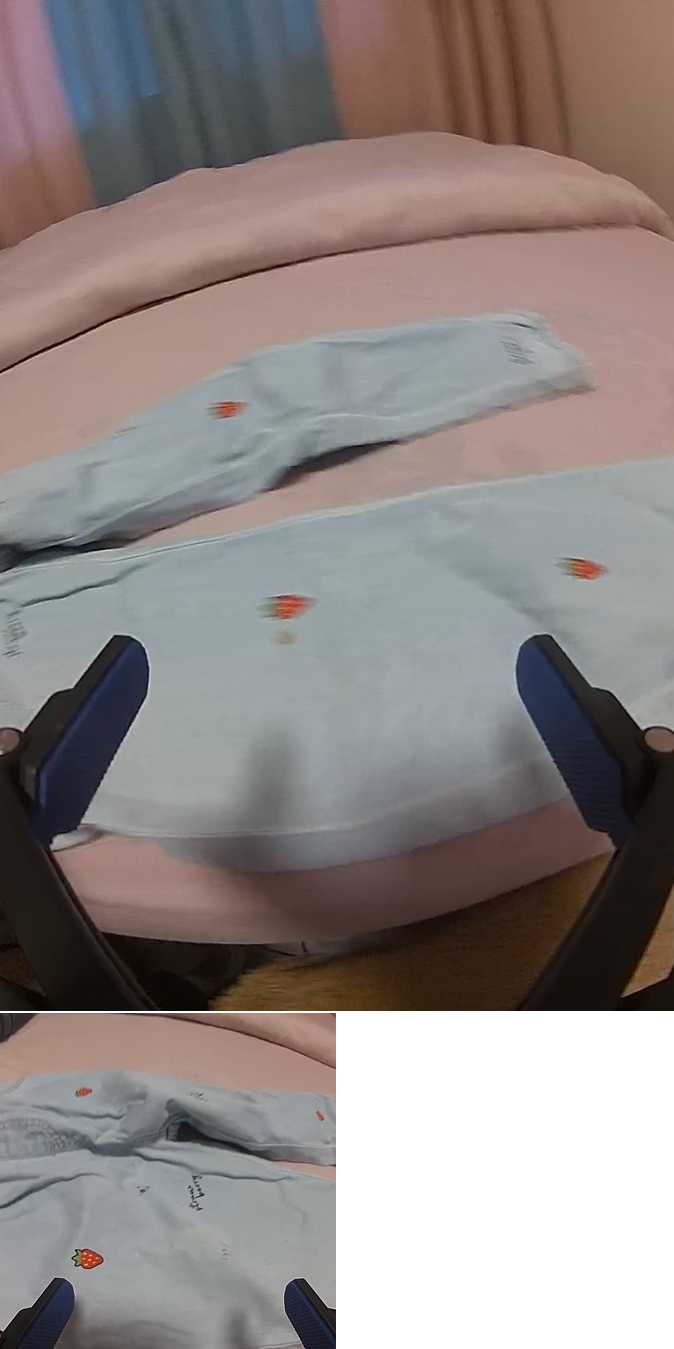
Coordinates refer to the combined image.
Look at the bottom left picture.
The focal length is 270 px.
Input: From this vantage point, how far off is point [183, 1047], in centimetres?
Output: Approximately 44.8 centimetres
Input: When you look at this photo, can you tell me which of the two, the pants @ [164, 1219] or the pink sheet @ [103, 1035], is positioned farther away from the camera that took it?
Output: The pink sheet
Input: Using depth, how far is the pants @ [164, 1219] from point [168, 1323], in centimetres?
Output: Approximately 7.2 centimetres
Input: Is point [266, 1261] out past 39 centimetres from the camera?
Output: No
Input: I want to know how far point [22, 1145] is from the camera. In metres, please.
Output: Approximately 0.204 metres
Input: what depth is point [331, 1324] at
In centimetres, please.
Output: Approximately 6.6 centimetres
